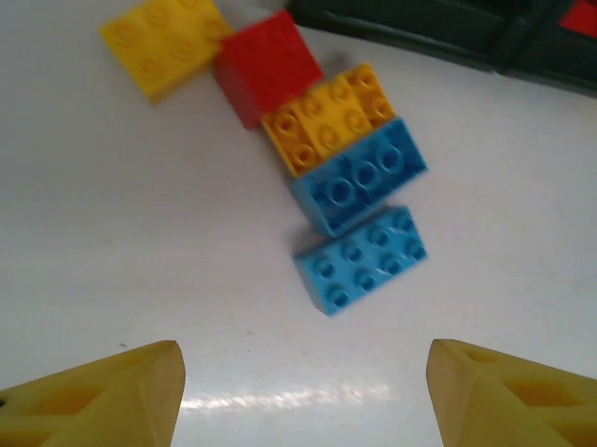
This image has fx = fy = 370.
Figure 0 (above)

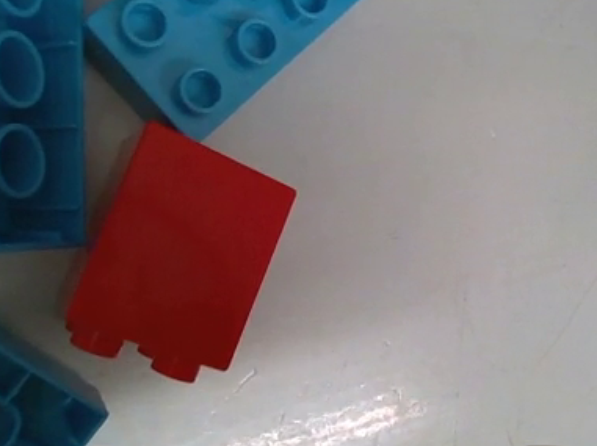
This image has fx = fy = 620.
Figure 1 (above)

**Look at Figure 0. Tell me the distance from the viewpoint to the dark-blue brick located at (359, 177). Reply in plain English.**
In camera coordinates, the dark-blue brick located at (359, 177) has a depth of 18.1 centimetres.

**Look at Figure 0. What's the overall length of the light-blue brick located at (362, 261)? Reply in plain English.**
A ruler laid along the light-blue brick located at (362, 261) would read about 6.4 centimetres.

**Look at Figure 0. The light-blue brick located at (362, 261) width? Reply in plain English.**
Side to side, the width of the light-blue brick located at (362, 261) is about 3.1 centimetres.

